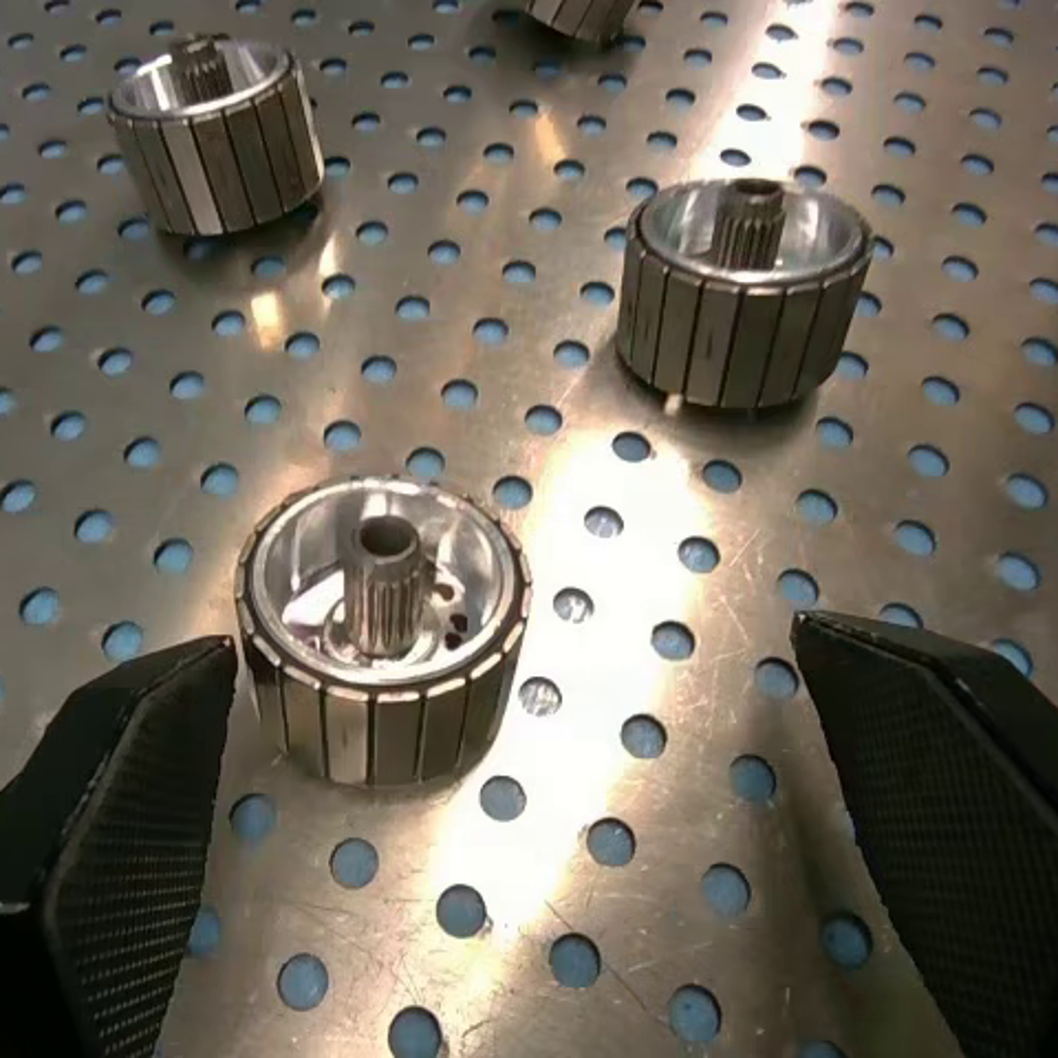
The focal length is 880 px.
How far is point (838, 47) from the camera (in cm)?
20.4
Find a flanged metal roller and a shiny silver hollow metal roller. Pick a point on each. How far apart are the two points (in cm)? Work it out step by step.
Flanged metal roller: pixel (382, 589), depth ~ 10.3 cm
Shiny silver hollow metal roller: pixel (212, 120), depth ~ 15.5 cm
Gap in the image plane ~ 8.7 cm
Depth gap = 15.5 - 10.3 = 5.2 cm
Distance = sqrt(gap in the image plane**2 + depth gap**2) = sqrt(8.7**2 + 5.2**2) = 10.1 cm
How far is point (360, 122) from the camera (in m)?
0.196
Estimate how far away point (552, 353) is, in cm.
15.6
